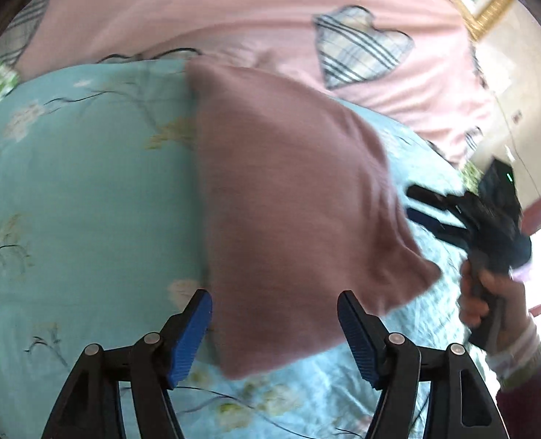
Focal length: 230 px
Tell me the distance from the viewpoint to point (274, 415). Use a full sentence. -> Point (274, 415) sits 151 millimeters from the camera.
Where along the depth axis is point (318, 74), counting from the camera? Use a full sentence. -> Point (318, 74) has a depth from the camera of 346 millimeters.
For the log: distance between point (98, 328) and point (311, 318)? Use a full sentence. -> A straight line from point (98, 328) to point (311, 318) would be 182 millimeters long.
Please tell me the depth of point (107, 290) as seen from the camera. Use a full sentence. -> Along the camera's viewing axis, point (107, 290) is 154 millimeters out.
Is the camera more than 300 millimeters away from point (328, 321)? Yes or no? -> No
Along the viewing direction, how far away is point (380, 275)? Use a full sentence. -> In this image, the depth of point (380, 275) is roughly 220 millimeters.
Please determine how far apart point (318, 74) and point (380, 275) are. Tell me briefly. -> Straight-line distance, point (318, 74) to point (380, 275): 354 millimeters.
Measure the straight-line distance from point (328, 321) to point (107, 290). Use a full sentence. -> Point (107, 290) lies at a distance from point (328, 321) of about 192 millimeters.
